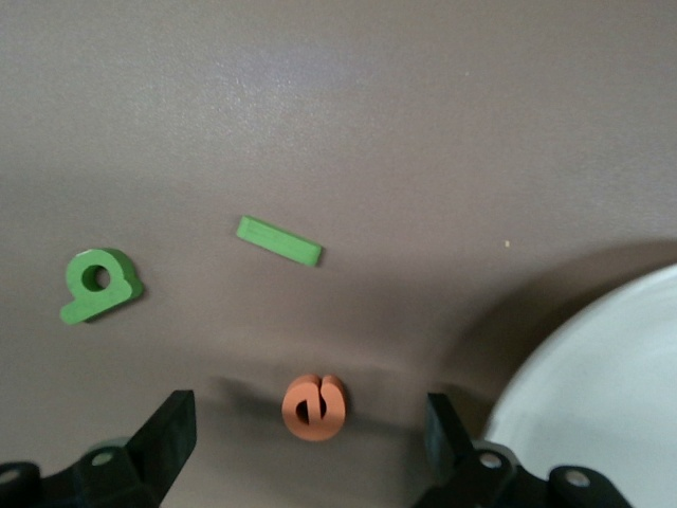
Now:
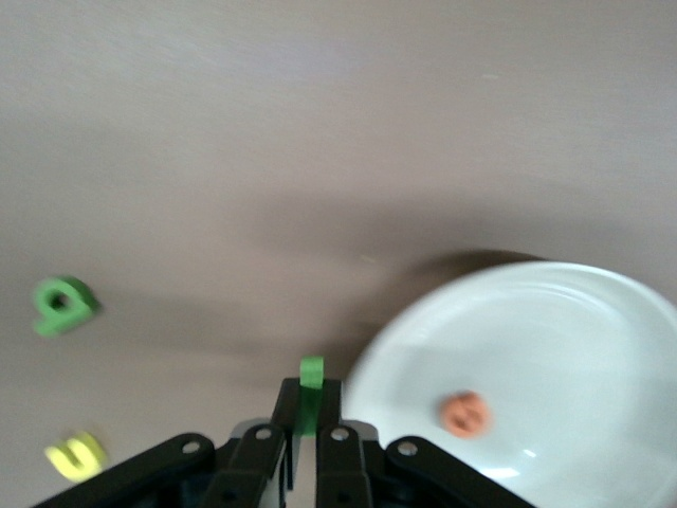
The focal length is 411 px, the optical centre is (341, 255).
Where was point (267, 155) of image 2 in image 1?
[385, 97]
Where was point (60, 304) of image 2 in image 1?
[98, 283]
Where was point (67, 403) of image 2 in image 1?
[85, 422]
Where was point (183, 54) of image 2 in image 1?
out of view
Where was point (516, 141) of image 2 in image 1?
out of view
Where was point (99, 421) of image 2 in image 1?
hidden
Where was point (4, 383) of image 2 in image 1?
[12, 388]
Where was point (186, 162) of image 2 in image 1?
[280, 103]
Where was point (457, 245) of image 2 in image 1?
[635, 231]
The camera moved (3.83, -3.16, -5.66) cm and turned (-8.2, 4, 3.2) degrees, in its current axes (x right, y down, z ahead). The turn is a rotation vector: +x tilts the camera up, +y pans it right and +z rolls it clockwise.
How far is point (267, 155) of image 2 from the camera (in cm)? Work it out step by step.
Match in image 1: (385, 97)
Lens distortion: small
With the camera's turn undone = (385, 97) rotated by (8.2, -4, -3.2) degrees = (347, 24)
Disparity in y = 24 − 155 = -131 px
Pixels from centre = 24 − 255 = -231 px
Depth = (focal length × move down − pixels from centre × move ahead) ÷ disparity = (411 × (-3.16) − (-231) × (-5.66)) ÷ (-131) = (-1298.76 − 1307.46) ÷ (-131) = -2606.22 ÷ (-131) = 19.9 cm
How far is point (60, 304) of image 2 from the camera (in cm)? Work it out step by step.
Match in image 1: (98, 283)
Lens distortion: small
With the camera's turn undone = (98, 283) rotated by (8.2, -4, -3.2) degrees = (58, 239)
Disparity in y = 239 − 304 = -65 px
Pixels from centre = 239 − 255 = -16 px
Depth = (focal length × move down − pixels from centre × move ahead) ÷ disparity = (411 × (-3.16) − (-16) × (-5.66)) ÷ (-65) = (-1298.76 − 90.56) ÷ (-65) = -1389.32 ÷ (-65) = 21.4 cm
